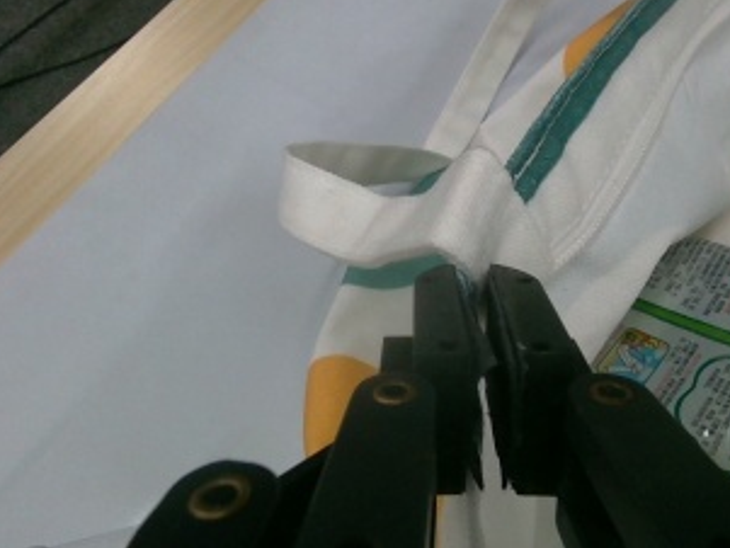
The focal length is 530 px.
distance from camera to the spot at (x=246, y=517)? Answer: 0.055 m
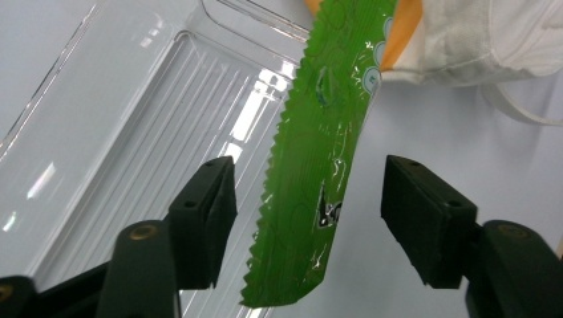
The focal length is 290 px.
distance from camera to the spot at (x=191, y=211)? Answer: 0.069 m
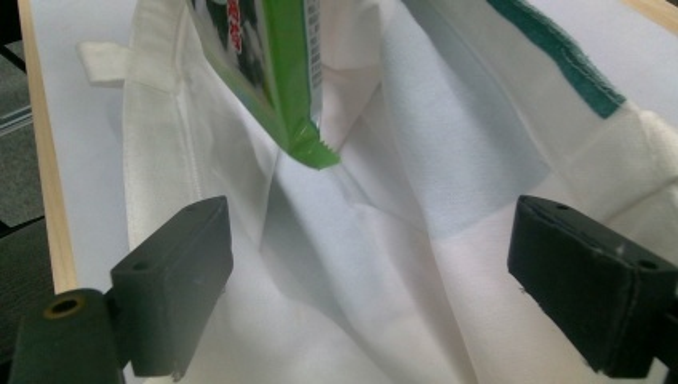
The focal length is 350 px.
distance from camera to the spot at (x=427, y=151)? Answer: 0.157 m
